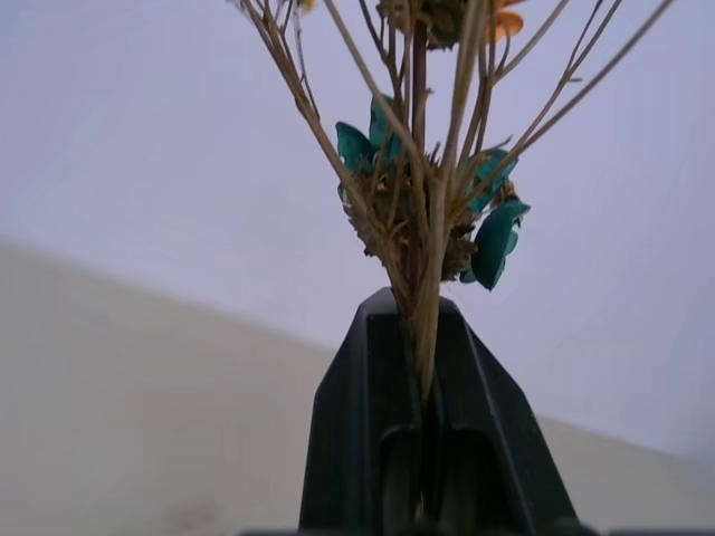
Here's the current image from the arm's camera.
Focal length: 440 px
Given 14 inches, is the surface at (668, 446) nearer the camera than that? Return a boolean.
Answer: False
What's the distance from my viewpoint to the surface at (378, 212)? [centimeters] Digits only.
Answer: 8.4
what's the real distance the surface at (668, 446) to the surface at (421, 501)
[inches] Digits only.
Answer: 38.4
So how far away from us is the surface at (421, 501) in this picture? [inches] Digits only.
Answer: 2.7
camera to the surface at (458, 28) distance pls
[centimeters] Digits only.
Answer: 7.8
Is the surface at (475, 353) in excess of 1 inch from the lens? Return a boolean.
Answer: True
